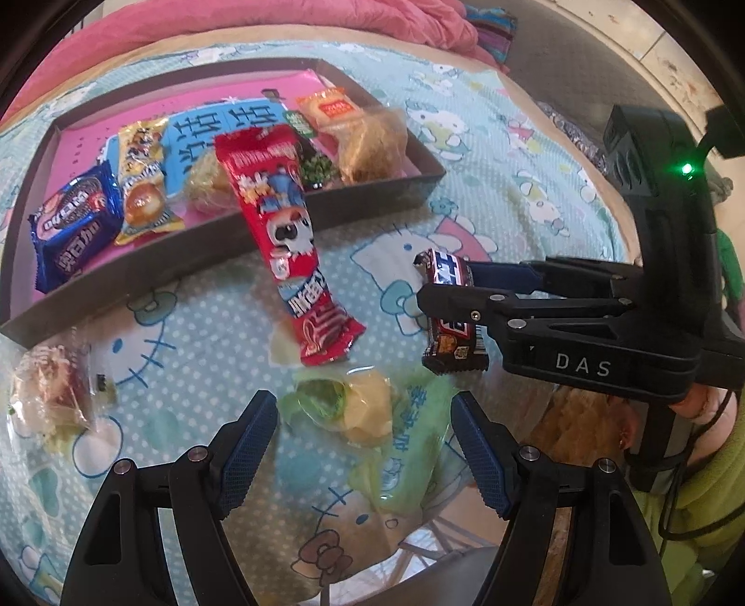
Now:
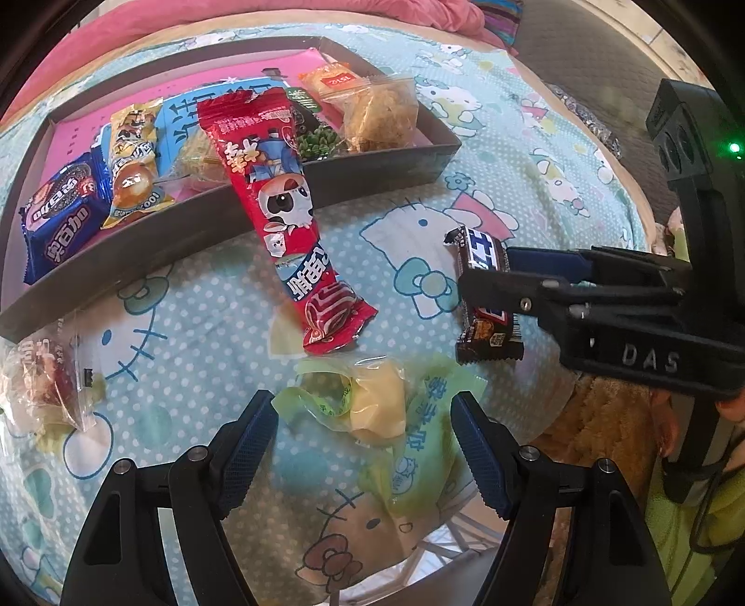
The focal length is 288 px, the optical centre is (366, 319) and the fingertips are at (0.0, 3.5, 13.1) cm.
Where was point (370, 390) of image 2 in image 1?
[361, 393]
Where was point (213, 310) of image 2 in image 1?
[219, 323]
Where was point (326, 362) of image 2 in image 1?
[321, 371]
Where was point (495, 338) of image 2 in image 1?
[459, 351]
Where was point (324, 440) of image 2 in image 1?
[319, 442]
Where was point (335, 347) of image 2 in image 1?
[329, 359]
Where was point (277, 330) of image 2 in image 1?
[276, 342]
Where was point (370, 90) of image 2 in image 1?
[364, 122]
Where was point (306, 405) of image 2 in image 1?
[303, 407]
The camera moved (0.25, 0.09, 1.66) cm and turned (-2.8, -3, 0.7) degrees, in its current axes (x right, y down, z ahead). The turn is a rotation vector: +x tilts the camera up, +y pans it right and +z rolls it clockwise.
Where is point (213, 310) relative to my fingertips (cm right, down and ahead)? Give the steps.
Match in image 1: (219, 323)
Lens distortion: noticeable, but triangulation still works here
Corrected for the turn = (219, 323) rotated by (2.8, 3, -0.7) degrees = (237, 311)
Disparity in x = 237 − 213 = 24 px
Pixels from centre = 237 − 366 = -129 px
Depth = (focal length × move right − pixels from centre × move ahead) / disparity = (288 × 0.25 − (-129) × 1.66) / 24 = (72 − (-214.14)) / 24 = 286.14 / 24 = 11.9 cm
Right of the camera ≈ -7.0 cm
Down from the camera ≈ -0.4 cm
From the fingertips = (right, down, depth) − fingertips = (-7.0, -0.4, 11.9) − (0.0, 3.5, 13.1) = (-7.0, -3.9, -1.2) cm
Would closing now pinch that exact spot? no
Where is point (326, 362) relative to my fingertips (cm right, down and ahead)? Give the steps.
Match in image 1: (321, 371)
Lens distortion: small
Corrected for the turn = (321, 371) rotated by (2.8, 3, -0.7) degrees = (337, 357)
Disparity in x = 337 − 326 = 11 px
Pixels from centre = 337 − 366 = -29 px
Depth = (focal length × move right − pixels from centre × move ahead) / disparity = (288 × 0.25 − (-29) × 1.66) / 11 = (72 − (-48.14)) / 11 = 120.14 / 11 = 10.9 cm
Right of the camera = (x − centre x) × depth / focal length = (326 − 366) × 10.9 / 288 = -1.5 cm
Down from the camera = (y − centre y) × depth / focal length = (362 − 319) × 10.9 / 288 = 1.6 cm
From the fingertips = (right, down, depth) − fingertips = (-1.5, 1.6, 10.9) − (0.0, 3.5, 13.1) = (-1.5, -1.9, -2.2) cm
Would closing now pinch that exact spot? no
